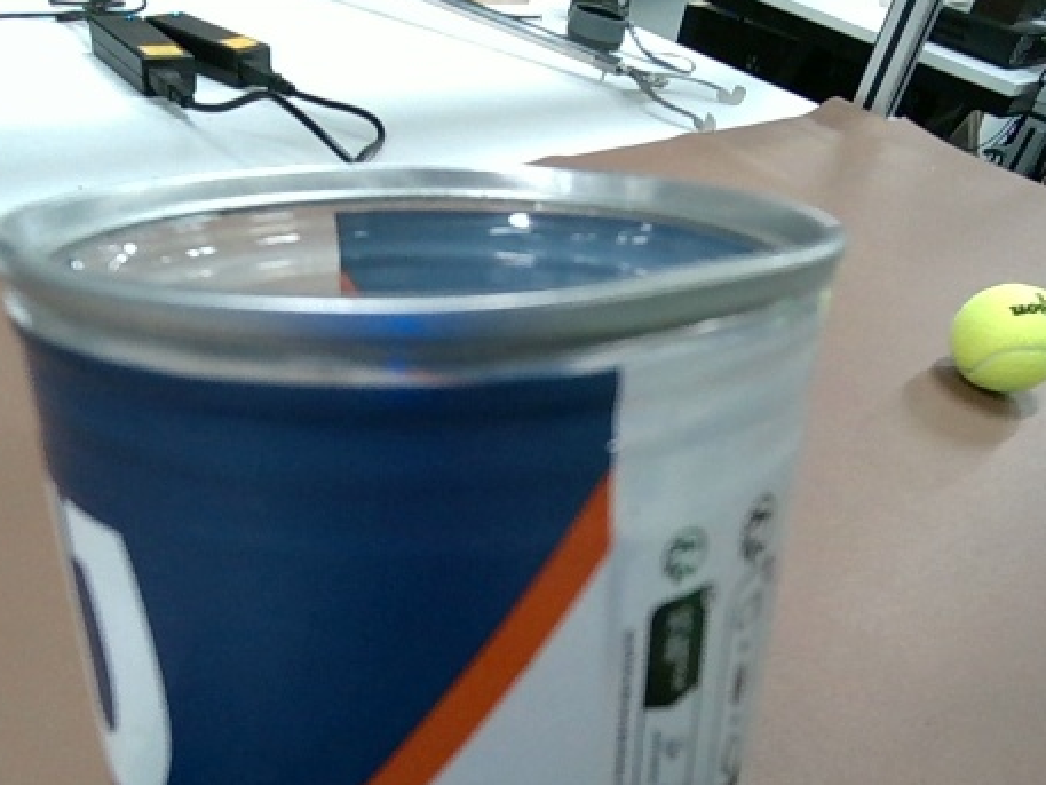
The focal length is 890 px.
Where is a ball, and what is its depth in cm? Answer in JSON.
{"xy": [1010, 330], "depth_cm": 53.9}
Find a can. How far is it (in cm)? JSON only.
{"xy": [420, 454], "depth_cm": 6.3}
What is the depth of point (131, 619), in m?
0.074
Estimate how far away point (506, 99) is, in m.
0.864
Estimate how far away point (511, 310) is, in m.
0.061
